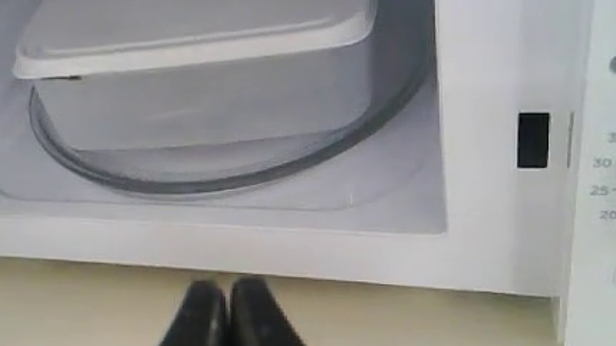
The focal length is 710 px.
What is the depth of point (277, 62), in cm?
34.2
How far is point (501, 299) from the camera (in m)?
0.34
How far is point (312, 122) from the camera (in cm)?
36.9
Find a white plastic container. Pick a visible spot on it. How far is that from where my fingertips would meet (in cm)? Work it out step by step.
Where the fingertips would meet: pixel (223, 328), depth ≈ 12.0 cm
White plastic container: pixel (216, 40), depth ≈ 32.5 cm
Ahead = object depth − fingertip depth = 32.5 − 12.0 = 20.5 cm
Right of the fingertips ≈ -0.4 cm
Down from the fingertips ≈ -7.8 cm
Straight-line distance = √(ahead² + right² + down²) = √(20.5² + (-0.4)² + (-7.8)²) = 21.9 cm
